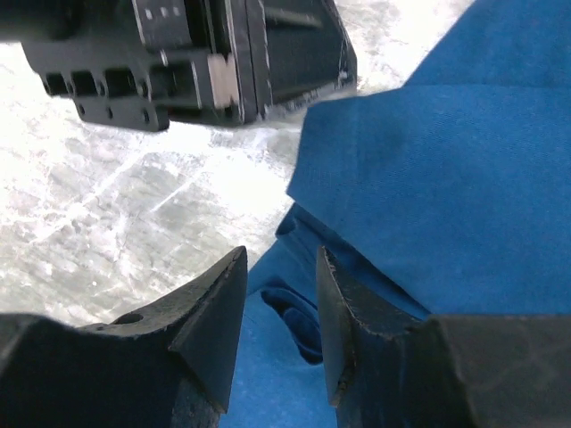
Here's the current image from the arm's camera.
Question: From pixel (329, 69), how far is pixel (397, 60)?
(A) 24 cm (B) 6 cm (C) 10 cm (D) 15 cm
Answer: (B)

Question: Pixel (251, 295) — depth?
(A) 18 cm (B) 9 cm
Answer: (A)

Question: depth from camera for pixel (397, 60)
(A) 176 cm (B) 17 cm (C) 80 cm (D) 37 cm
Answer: (B)

